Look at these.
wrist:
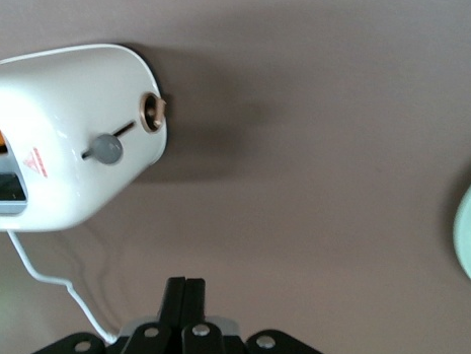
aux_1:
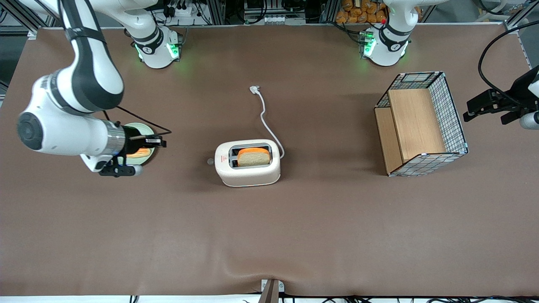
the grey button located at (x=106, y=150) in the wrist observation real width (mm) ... 22
